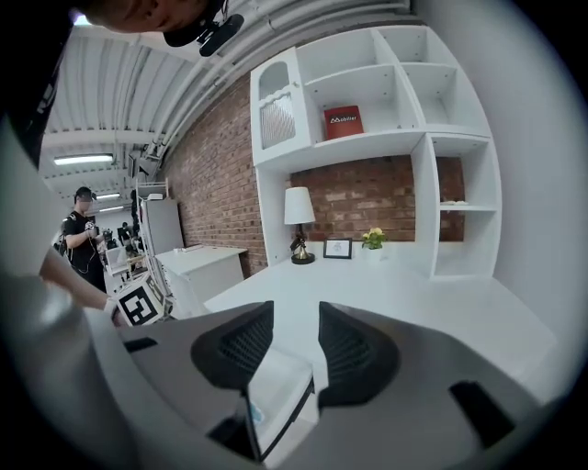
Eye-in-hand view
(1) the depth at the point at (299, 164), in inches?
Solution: About 26.3 inches.
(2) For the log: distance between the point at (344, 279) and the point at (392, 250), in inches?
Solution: Somewhere around 13.0 inches.
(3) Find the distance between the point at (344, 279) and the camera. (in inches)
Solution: Looks like 19.6 inches.
